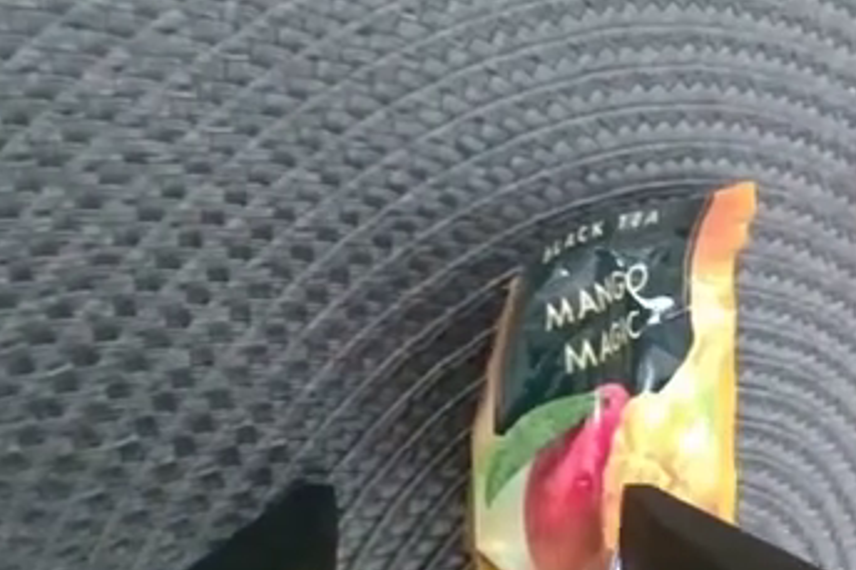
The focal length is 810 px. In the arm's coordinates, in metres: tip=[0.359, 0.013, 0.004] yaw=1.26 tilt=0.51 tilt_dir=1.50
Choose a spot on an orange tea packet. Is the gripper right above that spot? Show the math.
Orange tea packet: at (608, 406)
Where the gripper would land: (481, 526)
Gap right in the image ≈ 0.010 m
Gap up in the image ≈ 0.019 m
Image right, in the arm's axes = (cos(yaw), sin(yaw)) = (cos(1.26), sin(1.26)) = (0.306, 0.952)
Image up, in the arm's axes = (-sin(yaw), cos(yaw)) = (-0.952, 0.306)
Move = gap right · image right + gap up · image up = 0.010 · (0.306, 0.952) + 0.019 · (-0.952, 0.306) = (-0.015, 0.015) m
New position = tip + move = (0.359, 0.013) + (-0.015, 0.015) = (0.344, 0.028) m
Distance to move = √((-0.015)² + 0.015²) = 0.021 m
Lined up (within 0.02 m)? 0.021 ≥ 0.02, so no
